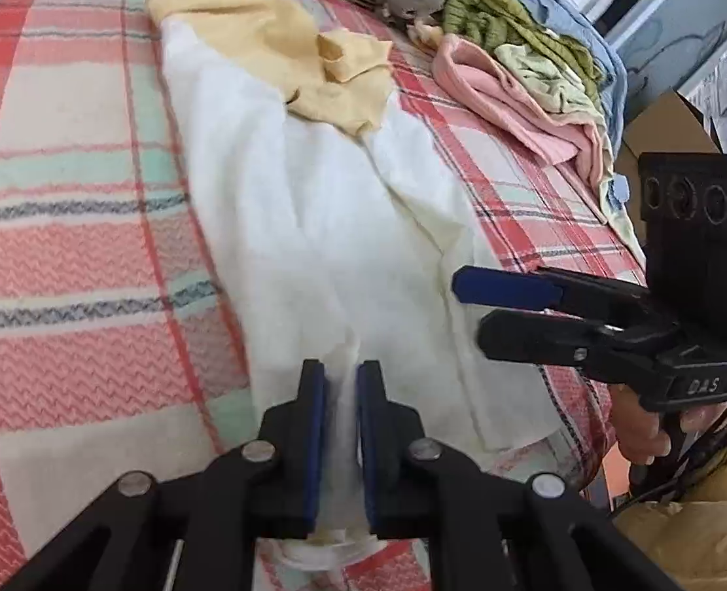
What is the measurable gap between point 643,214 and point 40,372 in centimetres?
29.2

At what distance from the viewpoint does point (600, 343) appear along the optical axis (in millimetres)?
132

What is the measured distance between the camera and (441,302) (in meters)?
0.223

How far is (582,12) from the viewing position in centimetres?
64.1

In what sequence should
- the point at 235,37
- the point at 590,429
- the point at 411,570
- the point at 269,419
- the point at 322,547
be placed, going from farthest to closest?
the point at 590,429
the point at 235,37
the point at 411,570
the point at 322,547
the point at 269,419

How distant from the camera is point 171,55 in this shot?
0.624 feet

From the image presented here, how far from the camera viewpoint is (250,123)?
19.1 centimetres

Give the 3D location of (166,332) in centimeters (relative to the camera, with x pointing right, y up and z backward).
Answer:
(-7.3, -1.4, -13.7)

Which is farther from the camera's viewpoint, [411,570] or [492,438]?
[492,438]

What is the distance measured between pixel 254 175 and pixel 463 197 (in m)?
0.160

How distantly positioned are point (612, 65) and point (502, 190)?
41.6 centimetres

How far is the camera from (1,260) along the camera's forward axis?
108 mm

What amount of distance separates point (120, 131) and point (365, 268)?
0.147 metres

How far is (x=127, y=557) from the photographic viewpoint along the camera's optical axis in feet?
0.159

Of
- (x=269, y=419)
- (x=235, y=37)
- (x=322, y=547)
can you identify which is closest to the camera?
(x=269, y=419)

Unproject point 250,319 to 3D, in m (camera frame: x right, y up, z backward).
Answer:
(-0.042, -0.009, -0.148)

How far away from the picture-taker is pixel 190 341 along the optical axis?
141 mm

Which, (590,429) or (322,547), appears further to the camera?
(590,429)

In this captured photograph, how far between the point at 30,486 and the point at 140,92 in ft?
0.673

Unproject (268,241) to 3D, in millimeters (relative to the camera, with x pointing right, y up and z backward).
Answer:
(-40, 22, -165)

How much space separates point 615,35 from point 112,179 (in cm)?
112.7

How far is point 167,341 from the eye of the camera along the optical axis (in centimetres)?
13.6

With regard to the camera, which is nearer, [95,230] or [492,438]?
[95,230]
